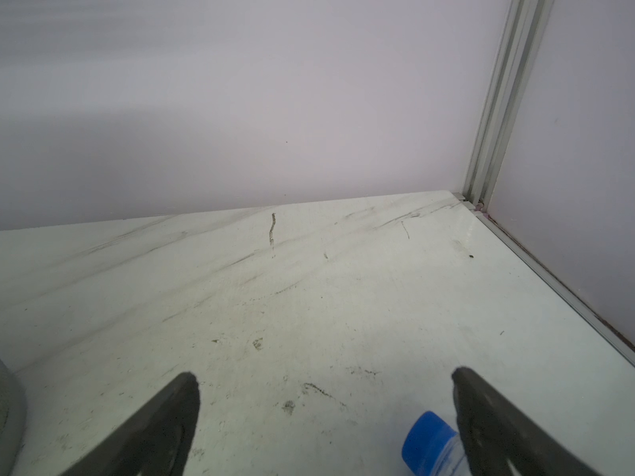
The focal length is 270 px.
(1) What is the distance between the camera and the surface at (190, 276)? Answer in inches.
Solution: I'd estimate 11.6 in.
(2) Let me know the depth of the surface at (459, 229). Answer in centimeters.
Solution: 34.0 cm or so.
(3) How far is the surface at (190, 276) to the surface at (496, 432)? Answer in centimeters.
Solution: Approximately 29.1 cm.
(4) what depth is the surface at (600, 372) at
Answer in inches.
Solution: The camera is 7.7 in from the surface at (600, 372).
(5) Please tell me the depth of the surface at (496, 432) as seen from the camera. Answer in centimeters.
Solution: Somewhere near 7.1 cm.
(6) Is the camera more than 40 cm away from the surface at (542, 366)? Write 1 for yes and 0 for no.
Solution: 0
